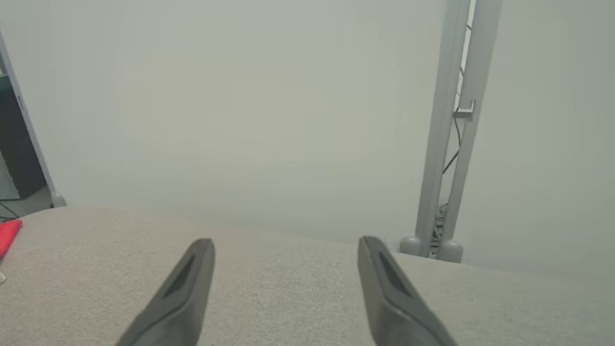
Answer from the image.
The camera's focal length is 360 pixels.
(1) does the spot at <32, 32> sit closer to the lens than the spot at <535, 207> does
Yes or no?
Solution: No
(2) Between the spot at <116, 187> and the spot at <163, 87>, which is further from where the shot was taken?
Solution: The spot at <116, 187>
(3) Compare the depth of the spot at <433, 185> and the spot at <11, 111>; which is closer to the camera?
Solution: The spot at <433, 185>
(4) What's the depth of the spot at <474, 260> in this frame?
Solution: Around 69.7 cm
